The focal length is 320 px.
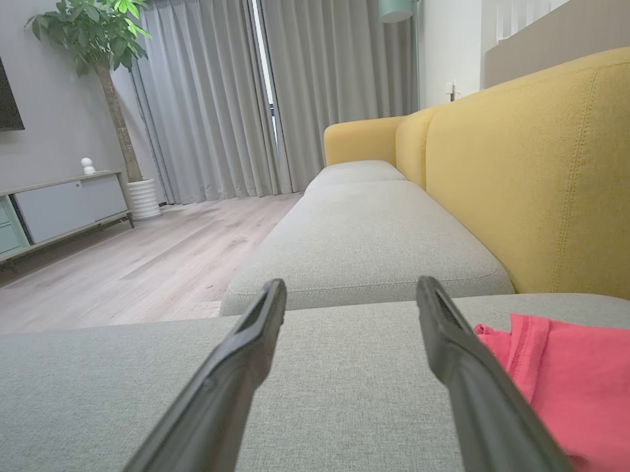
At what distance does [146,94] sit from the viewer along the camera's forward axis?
11.919 ft

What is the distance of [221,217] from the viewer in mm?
2916

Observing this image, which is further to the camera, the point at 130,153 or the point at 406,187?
the point at 130,153

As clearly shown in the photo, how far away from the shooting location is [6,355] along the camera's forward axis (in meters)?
0.427

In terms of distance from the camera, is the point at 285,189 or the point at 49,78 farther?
the point at 285,189

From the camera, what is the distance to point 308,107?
3.461 meters

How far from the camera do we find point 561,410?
0.156 metres

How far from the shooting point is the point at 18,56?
2.429m

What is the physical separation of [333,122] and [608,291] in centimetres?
327.4

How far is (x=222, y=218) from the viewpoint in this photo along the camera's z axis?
285.4cm

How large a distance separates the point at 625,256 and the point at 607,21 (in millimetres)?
640

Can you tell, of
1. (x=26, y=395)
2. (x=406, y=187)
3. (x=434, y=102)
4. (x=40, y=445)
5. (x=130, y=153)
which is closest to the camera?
(x=40, y=445)

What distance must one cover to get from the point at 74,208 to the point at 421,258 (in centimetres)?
257.2

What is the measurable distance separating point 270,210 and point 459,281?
249.6 cm

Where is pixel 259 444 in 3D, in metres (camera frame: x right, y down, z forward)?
(-0.040, 0.151, 0.225)

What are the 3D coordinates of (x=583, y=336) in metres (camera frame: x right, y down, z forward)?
(0.175, 0.065, 0.188)

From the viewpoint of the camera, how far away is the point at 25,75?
8.138 ft

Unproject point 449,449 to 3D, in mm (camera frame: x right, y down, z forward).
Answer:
(90, 144, 198)

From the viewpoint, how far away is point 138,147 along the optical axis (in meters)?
3.575

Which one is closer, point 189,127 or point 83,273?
point 83,273

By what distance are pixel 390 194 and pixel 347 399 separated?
982 millimetres

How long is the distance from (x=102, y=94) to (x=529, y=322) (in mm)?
3861

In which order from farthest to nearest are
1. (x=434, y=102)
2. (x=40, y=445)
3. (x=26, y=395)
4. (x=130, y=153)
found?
(x=130, y=153), (x=434, y=102), (x=26, y=395), (x=40, y=445)
